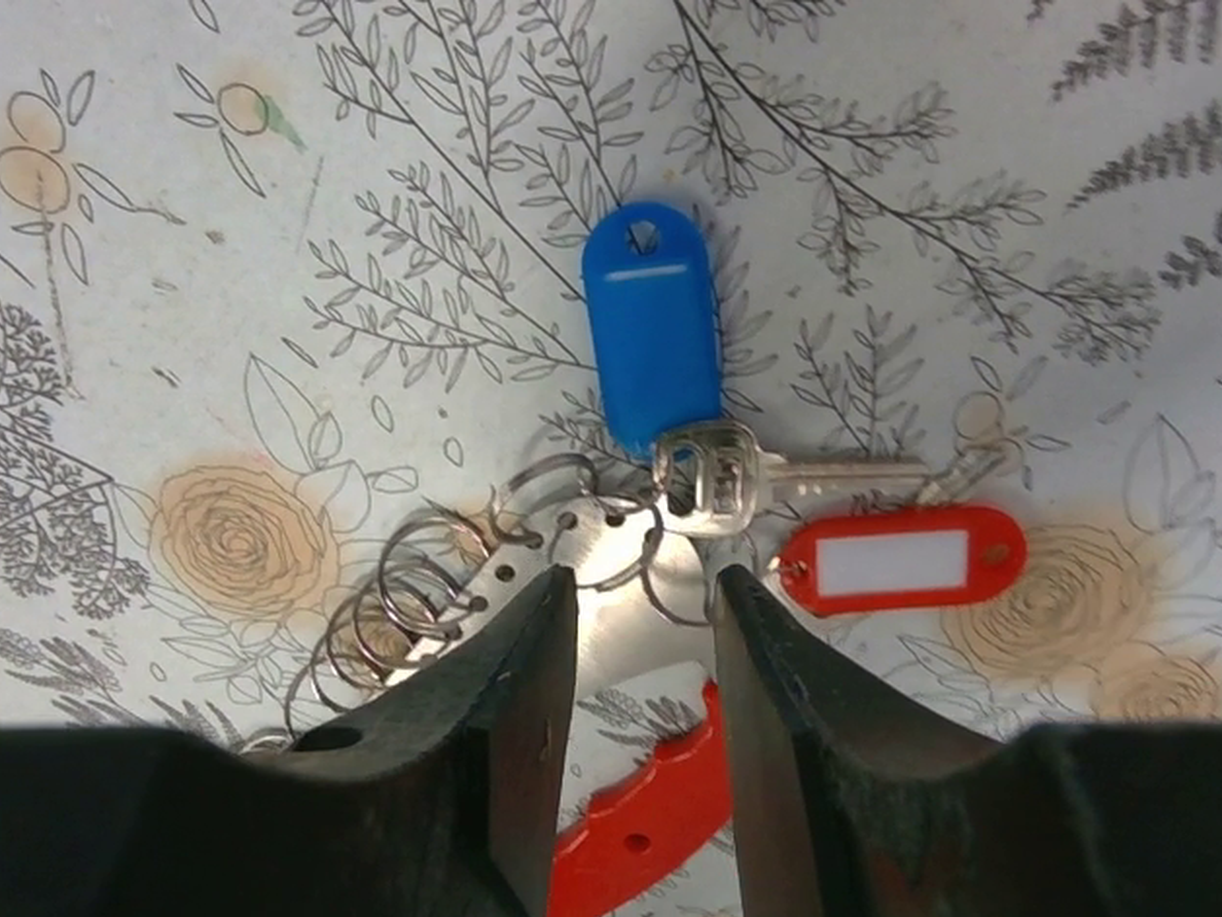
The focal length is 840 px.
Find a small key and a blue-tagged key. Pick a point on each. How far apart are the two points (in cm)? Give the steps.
Small key: pixel (734, 476), depth: about 16.4 cm
Blue-tagged key: pixel (648, 281), depth: about 14.6 cm
Offset in the image plane: about 3.8 cm
Depth offset = 16.4 - 14.6 = 1.8 cm
Total distance = sqrt(offset in the image plane^2 + depth offset^2) = sqrt(3.8^2 + 1.8^2) = 4.2 cm
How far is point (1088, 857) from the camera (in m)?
0.031
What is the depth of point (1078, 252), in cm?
14.4
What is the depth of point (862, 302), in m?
0.150
